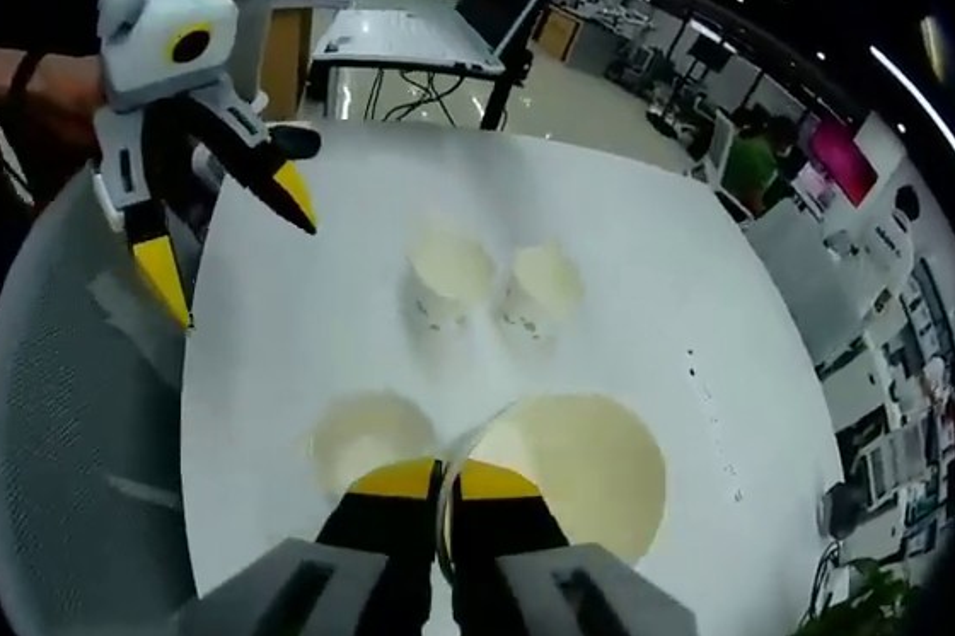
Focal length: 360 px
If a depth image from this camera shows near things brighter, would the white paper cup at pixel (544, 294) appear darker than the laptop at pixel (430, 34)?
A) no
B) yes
A)
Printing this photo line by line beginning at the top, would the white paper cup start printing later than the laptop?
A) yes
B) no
A)
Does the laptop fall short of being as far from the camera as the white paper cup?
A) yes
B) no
B)
